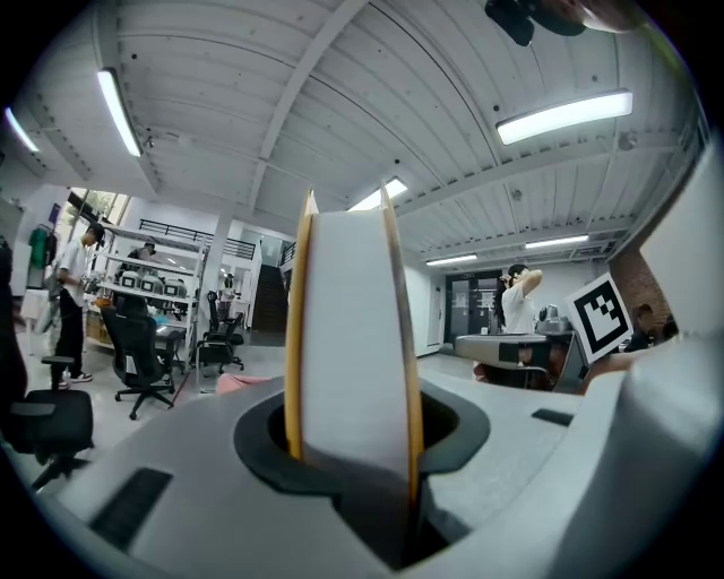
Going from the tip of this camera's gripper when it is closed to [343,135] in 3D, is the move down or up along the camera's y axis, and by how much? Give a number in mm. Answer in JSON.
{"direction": "up", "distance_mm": 1573}

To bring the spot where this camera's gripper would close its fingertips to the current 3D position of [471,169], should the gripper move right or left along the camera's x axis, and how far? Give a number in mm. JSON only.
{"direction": "right", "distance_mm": 1316}

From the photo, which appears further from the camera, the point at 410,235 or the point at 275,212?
the point at 410,235

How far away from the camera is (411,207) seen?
2375 mm

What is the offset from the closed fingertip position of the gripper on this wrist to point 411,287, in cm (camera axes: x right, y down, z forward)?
(127.4, -1.0, 404.6)

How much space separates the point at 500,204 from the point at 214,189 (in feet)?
14.899

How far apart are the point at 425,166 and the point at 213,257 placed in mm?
3400

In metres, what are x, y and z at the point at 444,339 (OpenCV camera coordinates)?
(2.794, 1.792, 5.192)

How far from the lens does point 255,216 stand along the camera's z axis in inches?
108.42

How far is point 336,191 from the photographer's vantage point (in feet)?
7.607

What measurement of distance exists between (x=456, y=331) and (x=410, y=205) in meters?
4.373

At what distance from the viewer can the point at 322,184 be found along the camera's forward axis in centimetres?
217.4

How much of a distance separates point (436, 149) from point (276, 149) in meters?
1.762

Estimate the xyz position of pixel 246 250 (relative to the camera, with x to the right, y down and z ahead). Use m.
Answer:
(-3.450, -1.081, 4.563)

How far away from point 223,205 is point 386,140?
9.317 feet

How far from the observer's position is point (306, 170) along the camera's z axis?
1883 millimetres

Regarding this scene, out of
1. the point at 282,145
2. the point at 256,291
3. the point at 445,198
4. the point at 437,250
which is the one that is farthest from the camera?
the point at 256,291

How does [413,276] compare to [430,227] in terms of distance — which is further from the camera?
[413,276]

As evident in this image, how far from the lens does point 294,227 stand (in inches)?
129.54

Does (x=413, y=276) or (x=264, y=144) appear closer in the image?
(x=264, y=144)

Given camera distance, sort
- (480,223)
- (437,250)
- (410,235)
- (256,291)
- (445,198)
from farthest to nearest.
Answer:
(256,291), (437,250), (410,235), (480,223), (445,198)

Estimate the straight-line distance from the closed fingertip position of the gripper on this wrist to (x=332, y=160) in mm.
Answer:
2250

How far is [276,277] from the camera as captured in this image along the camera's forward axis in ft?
17.875

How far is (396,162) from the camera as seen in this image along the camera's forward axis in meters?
1.679

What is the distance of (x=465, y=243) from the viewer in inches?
136.07

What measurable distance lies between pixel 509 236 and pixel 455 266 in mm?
2012

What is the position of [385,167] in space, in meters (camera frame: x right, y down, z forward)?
(0.304, -1.425, 1.802)
